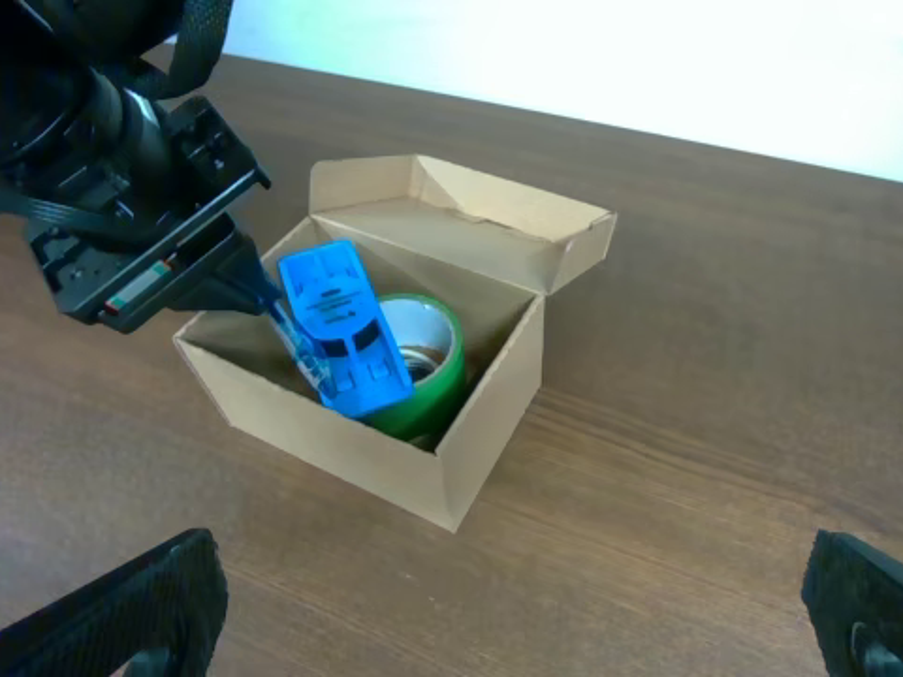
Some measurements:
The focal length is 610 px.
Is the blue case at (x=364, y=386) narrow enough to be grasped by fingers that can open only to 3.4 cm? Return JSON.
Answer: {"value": false}
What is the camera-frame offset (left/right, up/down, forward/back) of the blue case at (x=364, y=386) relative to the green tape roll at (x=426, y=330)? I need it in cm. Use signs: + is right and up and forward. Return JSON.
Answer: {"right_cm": -2.8, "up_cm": -3.5, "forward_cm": -6.4}
